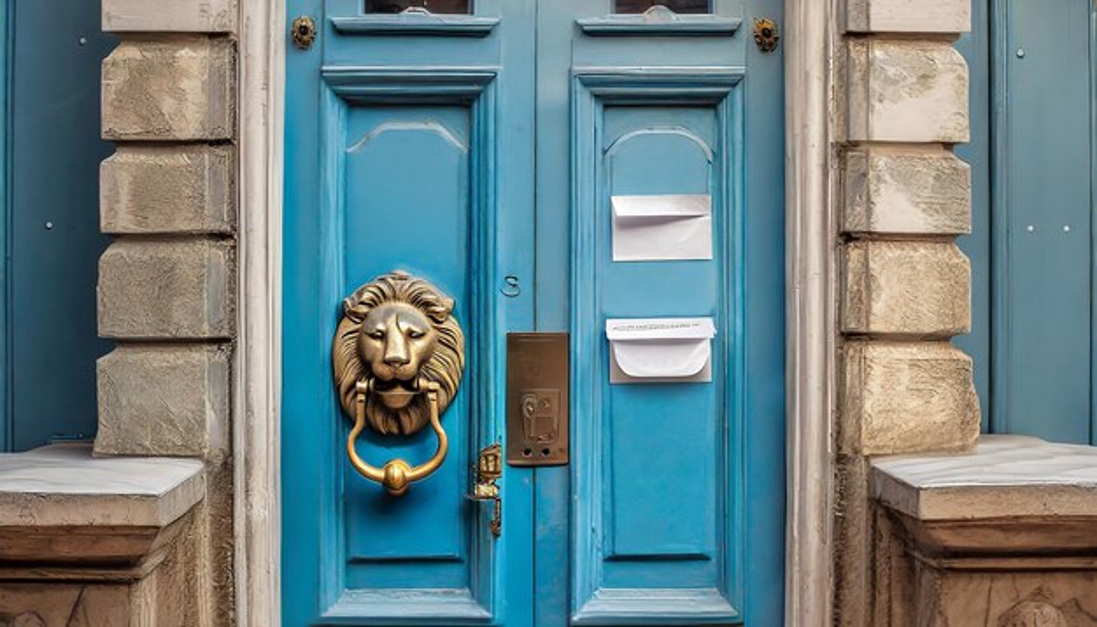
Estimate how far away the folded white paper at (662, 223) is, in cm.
275.2
